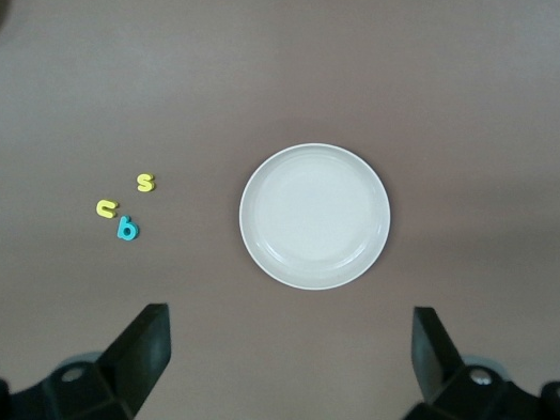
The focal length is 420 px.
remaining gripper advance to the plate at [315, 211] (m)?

0.398 m

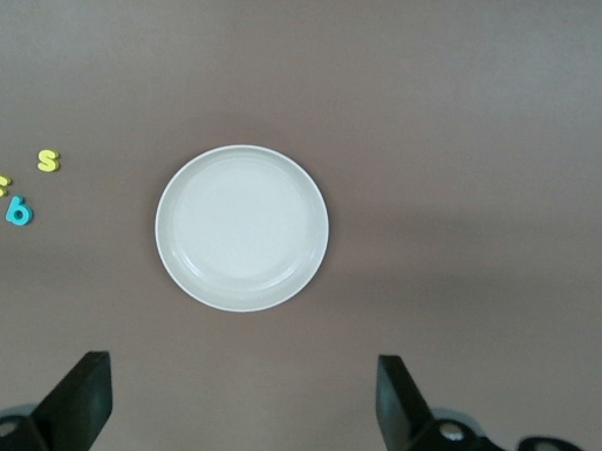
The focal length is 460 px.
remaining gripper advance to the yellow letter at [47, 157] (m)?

0.363 m

